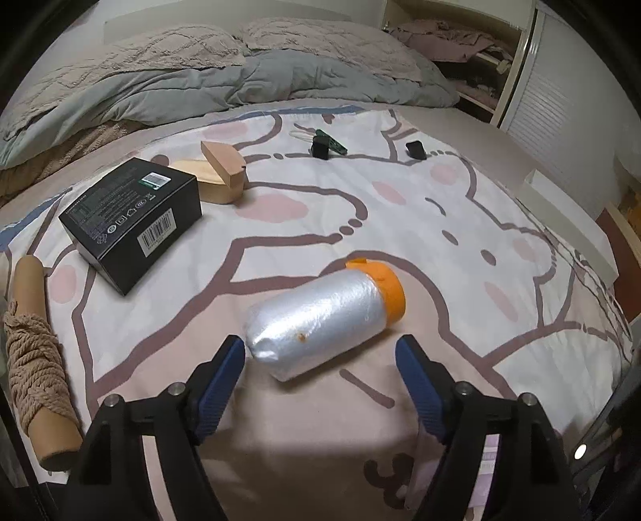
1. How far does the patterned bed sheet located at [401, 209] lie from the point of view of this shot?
about 24.3 cm
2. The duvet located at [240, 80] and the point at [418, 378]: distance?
about 64.0 cm
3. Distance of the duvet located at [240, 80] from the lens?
about 42.4 cm
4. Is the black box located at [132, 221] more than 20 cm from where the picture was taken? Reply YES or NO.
NO
